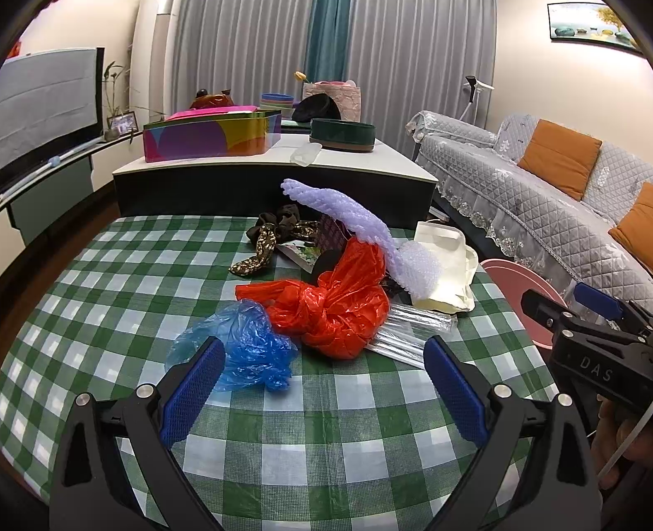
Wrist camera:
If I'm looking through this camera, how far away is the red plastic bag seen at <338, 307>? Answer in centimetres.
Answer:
19.7
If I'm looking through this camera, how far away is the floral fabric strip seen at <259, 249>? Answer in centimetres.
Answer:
30.5
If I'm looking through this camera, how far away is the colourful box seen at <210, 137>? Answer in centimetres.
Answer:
35.6
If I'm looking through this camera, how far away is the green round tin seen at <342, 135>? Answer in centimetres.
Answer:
46.2
